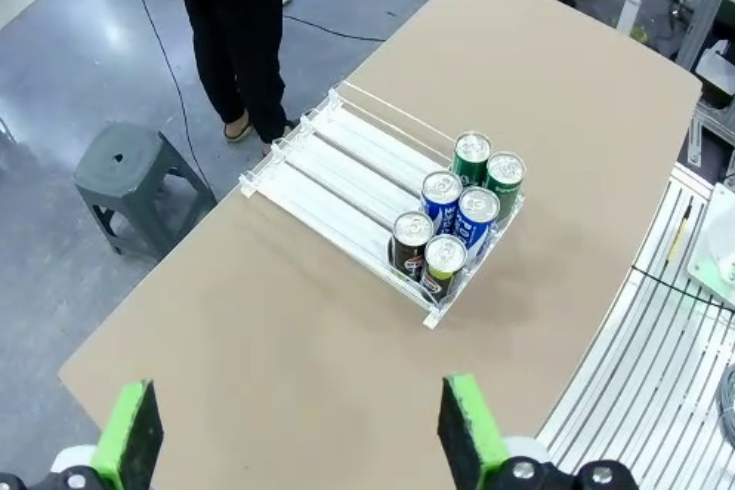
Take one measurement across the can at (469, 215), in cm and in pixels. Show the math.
Actual size ≈ 4.7 cm
Opposite edges: (457, 210), (491, 226)
Size in pixels = sqrt((491 - 457)^2 + (226 - 210)^2) = 38 px
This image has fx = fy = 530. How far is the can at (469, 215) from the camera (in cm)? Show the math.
Depth = focal length * actual size / size in pixels = 530 * 4.7 / 38 = 65.6 cm
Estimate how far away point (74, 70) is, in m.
2.451
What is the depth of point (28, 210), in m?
2.046
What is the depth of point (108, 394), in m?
0.727
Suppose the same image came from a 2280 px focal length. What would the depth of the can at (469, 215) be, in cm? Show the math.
Depth = focal length * actual size / size in pixels = 2280 * 4.7 / 38 = 282.0 cm
